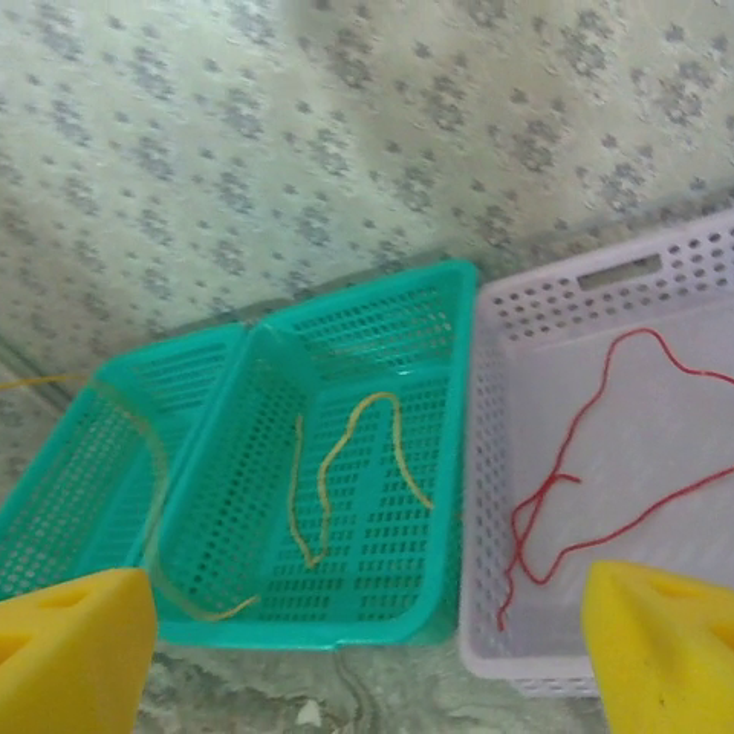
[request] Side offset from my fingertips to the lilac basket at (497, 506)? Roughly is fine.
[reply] 4in to the right
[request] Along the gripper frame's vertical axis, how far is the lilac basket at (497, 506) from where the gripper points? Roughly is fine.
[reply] 8in down
